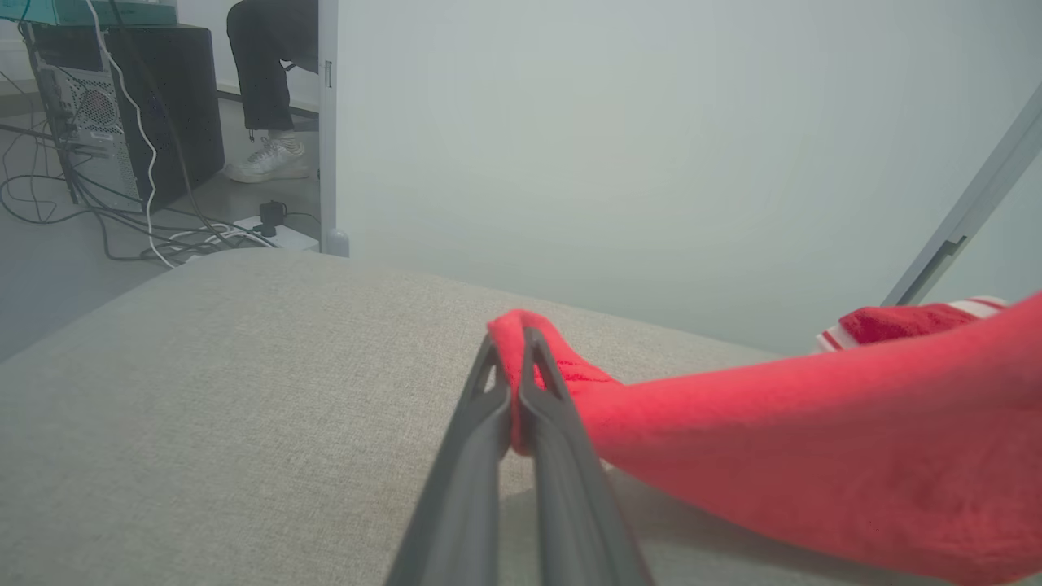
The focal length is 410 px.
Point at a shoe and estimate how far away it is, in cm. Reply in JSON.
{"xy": [277, 161], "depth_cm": 139.9}
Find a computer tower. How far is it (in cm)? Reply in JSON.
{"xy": [92, 115], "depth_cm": 73.1}
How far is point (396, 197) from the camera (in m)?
0.664
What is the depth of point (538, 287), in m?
0.719
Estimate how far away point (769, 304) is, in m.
0.696
